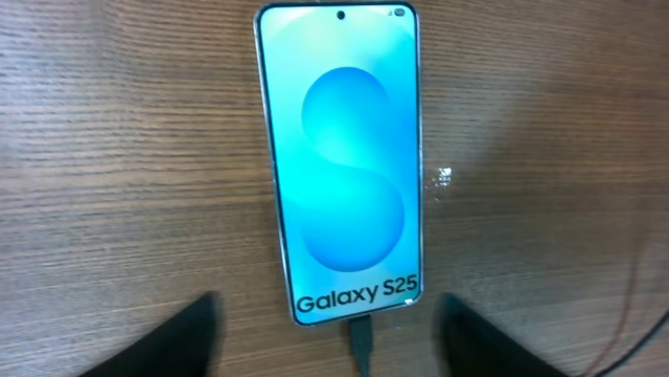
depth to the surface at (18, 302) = 14 centimetres
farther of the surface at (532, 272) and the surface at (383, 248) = the surface at (532, 272)
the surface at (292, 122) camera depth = 14 centimetres
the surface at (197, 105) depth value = 14 centimetres
